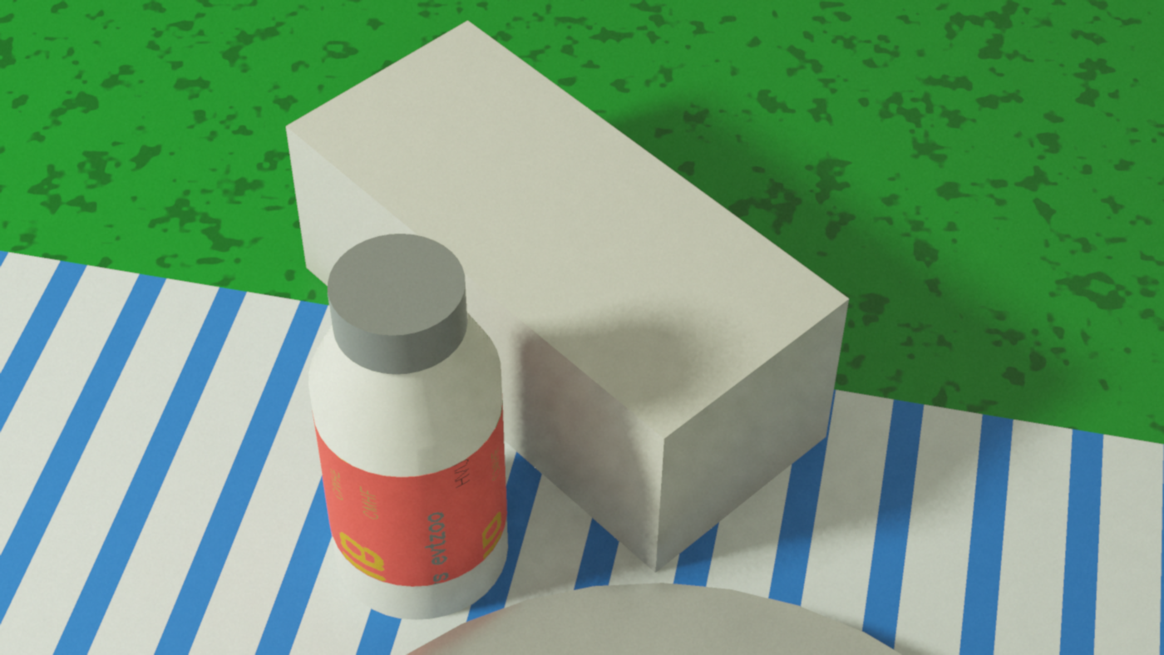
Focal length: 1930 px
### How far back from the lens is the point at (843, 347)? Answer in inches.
21.3 inches

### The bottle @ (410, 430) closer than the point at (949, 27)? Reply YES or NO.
YES

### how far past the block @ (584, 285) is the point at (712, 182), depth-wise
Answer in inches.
4.1 inches

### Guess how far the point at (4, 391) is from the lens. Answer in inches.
20.8 inches

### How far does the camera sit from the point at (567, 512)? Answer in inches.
19.8 inches

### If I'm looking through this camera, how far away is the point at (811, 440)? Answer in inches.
20.3 inches

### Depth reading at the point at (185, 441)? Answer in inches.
20.4 inches

